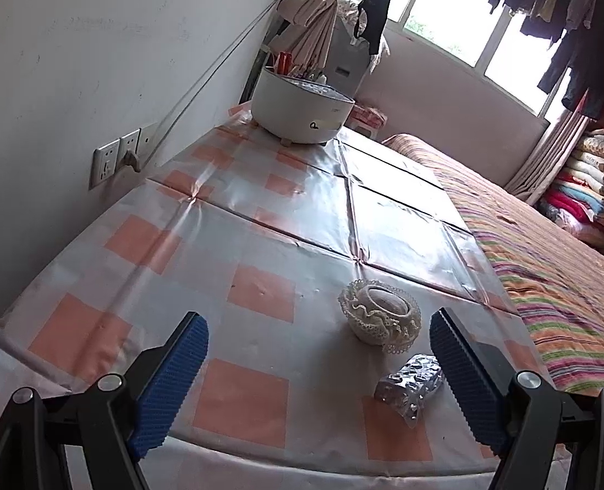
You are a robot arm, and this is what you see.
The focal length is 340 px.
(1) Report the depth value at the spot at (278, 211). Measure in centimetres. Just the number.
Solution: 40.9
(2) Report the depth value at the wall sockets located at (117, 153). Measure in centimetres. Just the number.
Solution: 62.7
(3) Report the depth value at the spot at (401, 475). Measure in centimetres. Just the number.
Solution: 18.3
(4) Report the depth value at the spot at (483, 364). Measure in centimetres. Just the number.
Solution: 7.9
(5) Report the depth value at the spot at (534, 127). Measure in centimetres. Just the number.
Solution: 235.3
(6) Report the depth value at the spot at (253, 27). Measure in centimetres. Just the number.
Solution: 109.3
